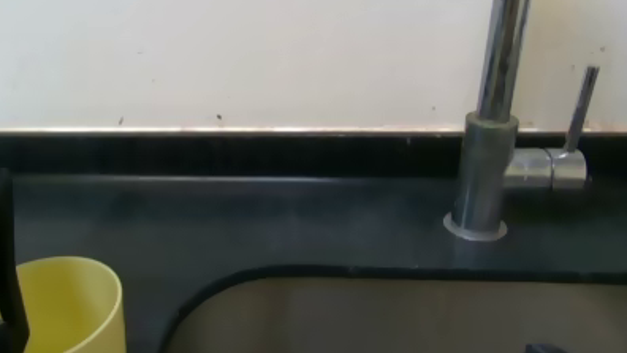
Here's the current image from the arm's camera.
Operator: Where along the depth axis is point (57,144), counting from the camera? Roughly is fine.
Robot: Depth: 45 cm.
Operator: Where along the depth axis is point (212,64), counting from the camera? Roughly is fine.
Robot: Depth: 44 cm.
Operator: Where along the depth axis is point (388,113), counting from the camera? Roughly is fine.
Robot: Depth: 46 cm.
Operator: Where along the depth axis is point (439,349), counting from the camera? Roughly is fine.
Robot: Depth: 37 cm.
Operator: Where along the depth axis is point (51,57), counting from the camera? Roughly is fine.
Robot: Depth: 43 cm.
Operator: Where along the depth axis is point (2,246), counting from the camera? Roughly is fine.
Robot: Depth: 20 cm.
